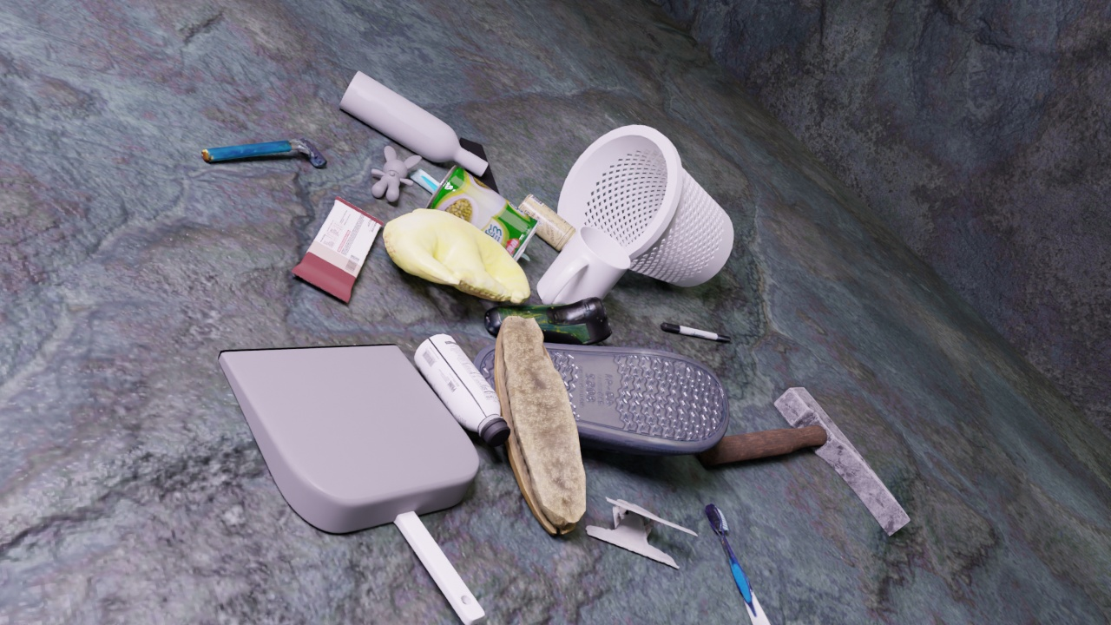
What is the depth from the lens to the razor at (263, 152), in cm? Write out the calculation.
Edge pixels: (201, 150), (323, 156)
Physical size parallel to the image plane ≈ 12.5 cm
Size in pixels = √((323 - 201)² + (156 - 150)²) = 122 px
Focal length ≈ 800 px
Depth = focal length × physical size / size in pixels = 800 × 12.5 / 122 = 82.0 cm
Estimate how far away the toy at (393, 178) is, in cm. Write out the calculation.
Edge pixels: (393, 147), (374, 197)
Physical size parallel to the image plane ≈ 6.2 cm
Size in pixels = √((393 - 374)² + (197 - 147)²) = 53 px
Depth = focal length × physical size / size in pixels = 800 × 6.2 / 53 = 93.6 cm
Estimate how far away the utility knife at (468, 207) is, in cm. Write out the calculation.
Edge pixels: (416, 171), (529, 238)
Physical size parallel to the image plane ≈ 16.2 cm
Size in pixels = √((529 - 416)² + (238 - 171)²) = 131 px
Depth = focal length × physical size / size in pixels = 800 × 16.2 / 131 = 98.9 cm
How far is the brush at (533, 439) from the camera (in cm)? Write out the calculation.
Edge pixels: (517, 317), (561, 534)
Physical size parallel to the image plane ≈ 19.0 cm
Size in pixels = √((561 - 517)² + (534 - 317)²) = 221 px
Depth = focal length × physical size / size in pixels = 800 × 19.0 / 221 = 68.8 cm
